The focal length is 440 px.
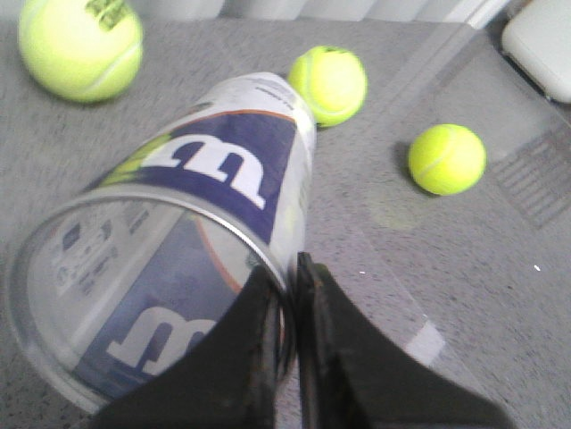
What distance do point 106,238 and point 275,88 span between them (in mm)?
120

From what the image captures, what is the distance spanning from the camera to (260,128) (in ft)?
0.546

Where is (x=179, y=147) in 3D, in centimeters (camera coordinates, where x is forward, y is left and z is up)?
(13.4, 3.3, 1.4)

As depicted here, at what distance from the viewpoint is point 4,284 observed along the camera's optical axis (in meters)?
0.123

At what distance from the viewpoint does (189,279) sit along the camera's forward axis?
15.5cm

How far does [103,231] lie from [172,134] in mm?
39

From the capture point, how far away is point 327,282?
0.106 metres

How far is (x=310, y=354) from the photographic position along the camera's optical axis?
0.094m

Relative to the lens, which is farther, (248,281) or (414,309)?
(414,309)

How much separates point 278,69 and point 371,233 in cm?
18.0

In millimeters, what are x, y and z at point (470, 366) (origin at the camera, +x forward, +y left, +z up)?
(321, -134, -125)

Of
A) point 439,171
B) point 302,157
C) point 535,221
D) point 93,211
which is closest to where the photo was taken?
point 93,211

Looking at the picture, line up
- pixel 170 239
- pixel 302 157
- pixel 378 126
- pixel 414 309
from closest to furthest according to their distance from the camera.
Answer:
pixel 170 239 → pixel 302 157 → pixel 414 309 → pixel 378 126

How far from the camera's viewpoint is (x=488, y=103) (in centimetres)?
66.5

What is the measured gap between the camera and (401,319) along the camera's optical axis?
31.2 cm

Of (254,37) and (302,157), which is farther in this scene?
(254,37)

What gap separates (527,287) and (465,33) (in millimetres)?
555

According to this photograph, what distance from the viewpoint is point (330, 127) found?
405mm

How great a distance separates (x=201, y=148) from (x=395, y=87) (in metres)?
0.439

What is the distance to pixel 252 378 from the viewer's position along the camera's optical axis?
6.8 cm

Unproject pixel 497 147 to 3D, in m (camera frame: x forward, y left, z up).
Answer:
(0.584, -0.280, 0.063)

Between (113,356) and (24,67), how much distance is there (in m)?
0.211

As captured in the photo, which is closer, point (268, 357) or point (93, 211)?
point (268, 357)
